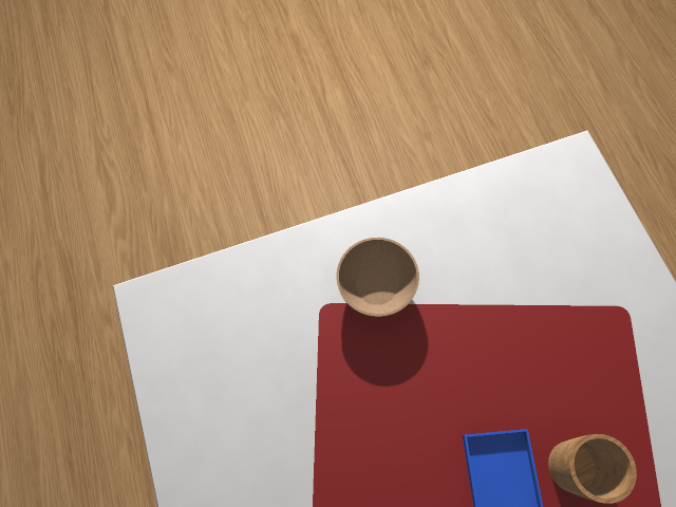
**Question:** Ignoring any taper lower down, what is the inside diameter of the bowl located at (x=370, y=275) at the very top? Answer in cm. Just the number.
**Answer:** 10.0

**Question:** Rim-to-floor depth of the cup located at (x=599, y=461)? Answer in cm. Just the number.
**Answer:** 8.5

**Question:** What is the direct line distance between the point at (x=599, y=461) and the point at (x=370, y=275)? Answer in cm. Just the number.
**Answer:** 35.5

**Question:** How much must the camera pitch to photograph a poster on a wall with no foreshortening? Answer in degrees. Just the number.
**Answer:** 70

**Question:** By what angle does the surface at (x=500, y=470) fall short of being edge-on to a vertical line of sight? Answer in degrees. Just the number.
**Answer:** 90

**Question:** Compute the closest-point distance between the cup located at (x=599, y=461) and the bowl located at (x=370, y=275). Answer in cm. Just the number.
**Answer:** 23.9

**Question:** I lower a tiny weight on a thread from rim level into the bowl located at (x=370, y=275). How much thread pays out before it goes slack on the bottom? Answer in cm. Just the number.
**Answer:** 3.9

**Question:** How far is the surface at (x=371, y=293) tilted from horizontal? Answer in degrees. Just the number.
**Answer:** 0

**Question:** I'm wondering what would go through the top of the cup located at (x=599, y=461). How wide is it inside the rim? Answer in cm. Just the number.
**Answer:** 5.9

